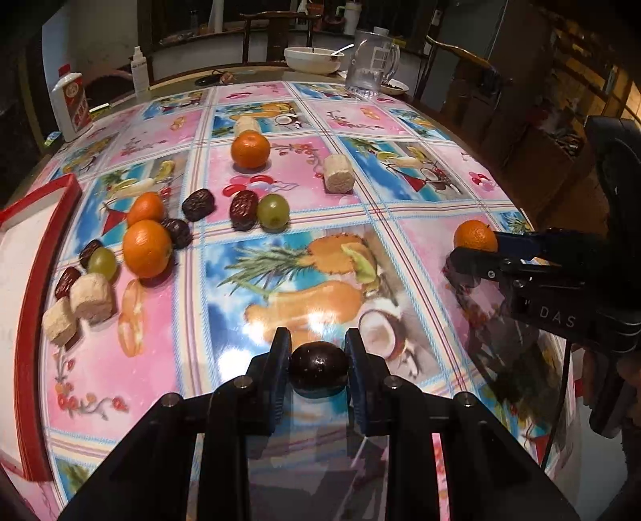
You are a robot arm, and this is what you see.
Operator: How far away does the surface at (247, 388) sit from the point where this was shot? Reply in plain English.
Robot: The range from the camera to the surface at (247, 388) is 70 millimeters.
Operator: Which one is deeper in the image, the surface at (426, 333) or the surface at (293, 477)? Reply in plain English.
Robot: Between the surface at (293, 477) and the surface at (426, 333), the object deeper in the scene is the surface at (426, 333).
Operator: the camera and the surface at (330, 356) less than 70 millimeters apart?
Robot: No
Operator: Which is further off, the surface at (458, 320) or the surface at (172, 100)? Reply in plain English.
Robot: Between the surface at (458, 320) and the surface at (172, 100), the one lying at greater depth is the surface at (172, 100).
